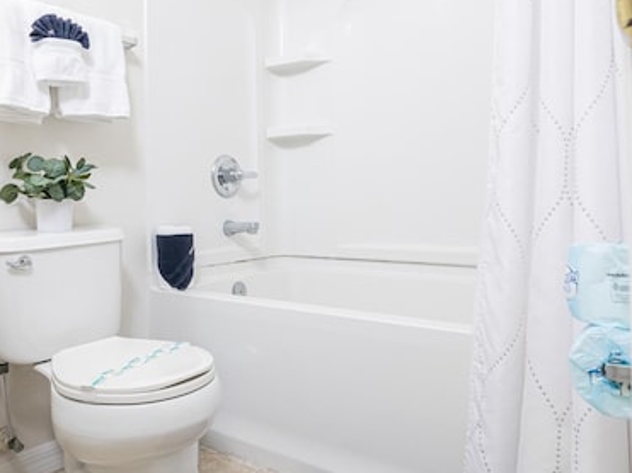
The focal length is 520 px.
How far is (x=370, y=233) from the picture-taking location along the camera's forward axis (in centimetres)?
228

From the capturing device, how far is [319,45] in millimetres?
2339

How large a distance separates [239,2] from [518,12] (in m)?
1.52

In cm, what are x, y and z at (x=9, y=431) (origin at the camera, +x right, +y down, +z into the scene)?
(-88, 55, 145)

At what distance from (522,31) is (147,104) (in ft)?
4.21

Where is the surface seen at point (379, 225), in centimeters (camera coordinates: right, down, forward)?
(26, -5, 226)

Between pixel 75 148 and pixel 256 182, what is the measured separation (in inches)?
36.2

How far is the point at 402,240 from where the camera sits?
7.24 feet

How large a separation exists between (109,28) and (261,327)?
1.04 meters

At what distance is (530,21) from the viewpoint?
42.1 inches

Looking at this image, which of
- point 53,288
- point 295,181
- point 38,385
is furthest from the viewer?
point 295,181

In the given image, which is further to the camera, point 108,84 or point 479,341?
point 108,84

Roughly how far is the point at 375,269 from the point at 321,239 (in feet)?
0.99

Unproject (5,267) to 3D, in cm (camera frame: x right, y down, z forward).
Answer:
(-77, 8, 122)

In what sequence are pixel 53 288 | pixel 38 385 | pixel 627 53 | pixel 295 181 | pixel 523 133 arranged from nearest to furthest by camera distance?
pixel 627 53, pixel 523 133, pixel 53 288, pixel 38 385, pixel 295 181

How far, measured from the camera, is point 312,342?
1.47m

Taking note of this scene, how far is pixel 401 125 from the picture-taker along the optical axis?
2.18 metres

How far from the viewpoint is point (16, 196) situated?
1356 mm

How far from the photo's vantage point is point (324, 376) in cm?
146

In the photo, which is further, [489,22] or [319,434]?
[489,22]

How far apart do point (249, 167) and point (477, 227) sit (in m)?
0.99

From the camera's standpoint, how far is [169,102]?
1.91 meters

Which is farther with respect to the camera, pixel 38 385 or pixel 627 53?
pixel 38 385
